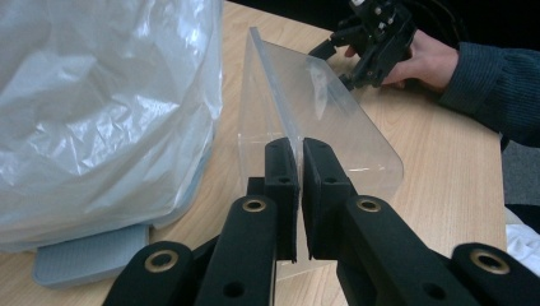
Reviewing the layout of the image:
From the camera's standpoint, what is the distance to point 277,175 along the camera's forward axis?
85 millimetres

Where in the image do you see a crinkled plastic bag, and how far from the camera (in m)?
(96, 96), 0.102 m

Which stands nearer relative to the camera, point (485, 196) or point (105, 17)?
point (105, 17)

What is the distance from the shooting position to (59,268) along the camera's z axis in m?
0.174

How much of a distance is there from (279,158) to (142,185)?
0.076 meters

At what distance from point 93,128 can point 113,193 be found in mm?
33

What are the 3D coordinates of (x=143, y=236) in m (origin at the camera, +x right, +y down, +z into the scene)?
(-0.088, 0.057, 0.190)

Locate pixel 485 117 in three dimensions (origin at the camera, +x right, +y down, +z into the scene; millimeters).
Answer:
(266, -44, 338)

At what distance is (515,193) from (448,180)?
3.739 feet

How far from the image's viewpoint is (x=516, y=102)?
307 mm

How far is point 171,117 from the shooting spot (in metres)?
0.126

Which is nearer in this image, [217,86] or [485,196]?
[217,86]

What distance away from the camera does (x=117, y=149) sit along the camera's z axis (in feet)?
0.361

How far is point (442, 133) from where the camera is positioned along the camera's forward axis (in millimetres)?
331

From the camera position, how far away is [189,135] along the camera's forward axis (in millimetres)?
161

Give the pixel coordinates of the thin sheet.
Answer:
[331, 115]

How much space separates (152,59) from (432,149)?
1.013 ft

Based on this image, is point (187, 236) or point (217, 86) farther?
point (187, 236)

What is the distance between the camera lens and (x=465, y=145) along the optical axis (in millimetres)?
320
